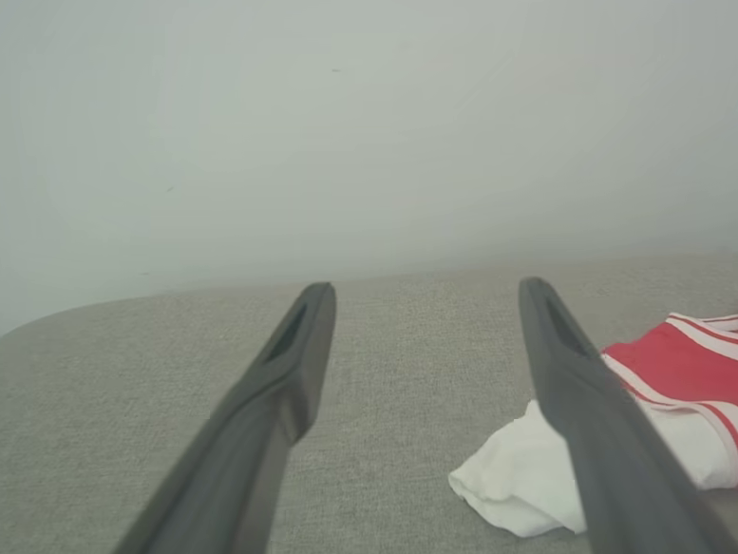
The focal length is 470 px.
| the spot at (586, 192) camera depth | 53.8 centimetres. |
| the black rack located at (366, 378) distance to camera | No black rack in view. |
